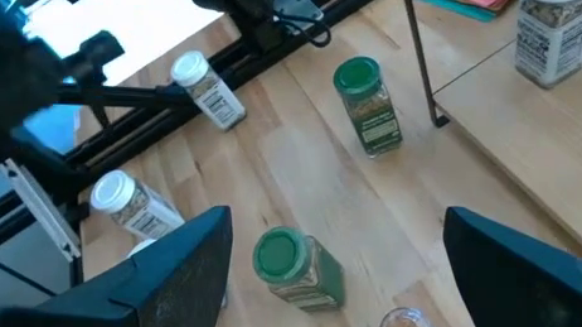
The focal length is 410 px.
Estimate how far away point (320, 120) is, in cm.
50.2
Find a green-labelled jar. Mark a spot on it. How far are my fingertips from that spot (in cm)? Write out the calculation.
Where the fingertips would meet: pixel (341, 223), depth: about 10.9 cm
Green-labelled jar: pixel (299, 270), depth: about 29.6 cm
Forward = object depth - fingertip depth = 29.6 - 10.9 = 18.7 cm
Right of the fingertips: about -1.2 cm
Down from the fingertips: about 6.6 cm
Distance = sqrt(forward^2 + right^2 + down^2) = sqrt(18.7^2 + (-1.2)^2 + 6.6^2) = 19.9 cm
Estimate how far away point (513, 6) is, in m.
0.48
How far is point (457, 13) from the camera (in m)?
0.51
